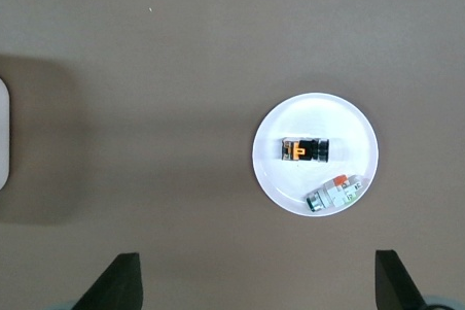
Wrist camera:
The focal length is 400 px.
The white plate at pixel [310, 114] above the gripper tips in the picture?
yes
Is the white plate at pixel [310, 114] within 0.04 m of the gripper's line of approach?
no
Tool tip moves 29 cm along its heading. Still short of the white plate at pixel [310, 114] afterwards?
yes
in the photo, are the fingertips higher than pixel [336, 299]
yes
